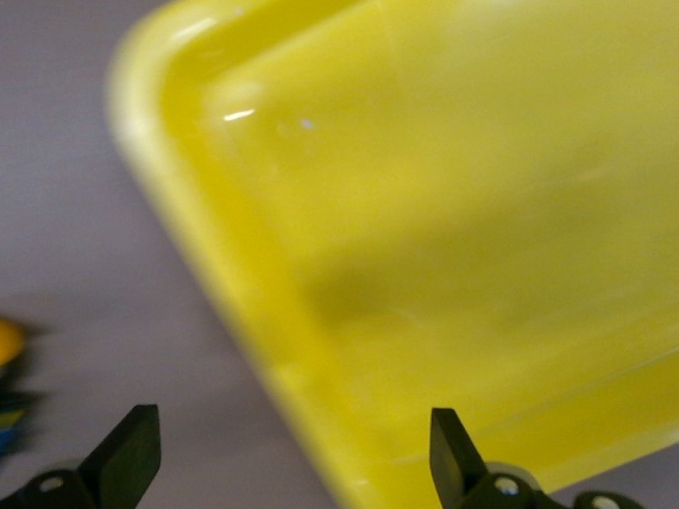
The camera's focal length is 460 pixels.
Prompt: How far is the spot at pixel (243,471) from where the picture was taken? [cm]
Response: It's about 25.3 cm away.

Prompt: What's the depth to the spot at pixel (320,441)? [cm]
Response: Its depth is about 22.1 cm.

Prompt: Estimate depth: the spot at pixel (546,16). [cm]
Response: About 19.1 cm from the camera.

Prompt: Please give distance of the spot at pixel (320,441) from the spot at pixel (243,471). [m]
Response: Best guess: 0.062 m.

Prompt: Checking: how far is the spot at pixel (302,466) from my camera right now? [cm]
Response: Looks like 25.5 cm.

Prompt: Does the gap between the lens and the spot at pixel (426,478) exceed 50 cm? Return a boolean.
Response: False

